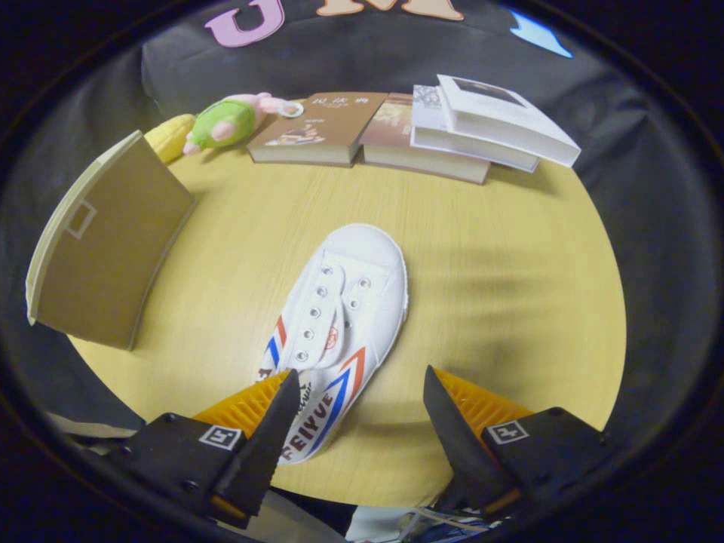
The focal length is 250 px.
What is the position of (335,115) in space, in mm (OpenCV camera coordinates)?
(-44, -295, 329)

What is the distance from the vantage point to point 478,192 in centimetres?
28.0

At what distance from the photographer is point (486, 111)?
200 mm

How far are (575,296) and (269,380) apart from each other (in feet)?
1.07

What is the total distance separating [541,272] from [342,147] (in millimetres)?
299

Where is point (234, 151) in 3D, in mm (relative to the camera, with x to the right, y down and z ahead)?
(-237, -258, 365)

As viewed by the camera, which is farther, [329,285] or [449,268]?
[449,268]

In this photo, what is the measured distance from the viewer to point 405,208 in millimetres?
275

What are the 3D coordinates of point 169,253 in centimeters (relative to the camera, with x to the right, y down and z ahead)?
(-27.7, -3.4, 27.7)

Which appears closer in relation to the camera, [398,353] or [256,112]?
[398,353]

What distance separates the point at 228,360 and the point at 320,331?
12.1cm

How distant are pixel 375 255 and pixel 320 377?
12.2cm

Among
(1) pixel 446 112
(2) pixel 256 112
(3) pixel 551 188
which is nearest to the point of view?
(1) pixel 446 112

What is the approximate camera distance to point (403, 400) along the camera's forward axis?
18.7cm

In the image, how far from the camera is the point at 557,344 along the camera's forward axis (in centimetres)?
19.3

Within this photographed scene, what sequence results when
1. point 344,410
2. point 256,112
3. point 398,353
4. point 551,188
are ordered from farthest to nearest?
point 256,112 → point 551,188 → point 398,353 → point 344,410

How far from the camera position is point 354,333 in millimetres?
186

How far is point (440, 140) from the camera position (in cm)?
25.3

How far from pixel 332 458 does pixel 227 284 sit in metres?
0.23

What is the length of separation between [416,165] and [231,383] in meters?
0.36

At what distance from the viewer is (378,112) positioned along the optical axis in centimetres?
32.4

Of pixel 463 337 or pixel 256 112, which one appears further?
pixel 256 112

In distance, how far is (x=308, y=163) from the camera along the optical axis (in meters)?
0.32
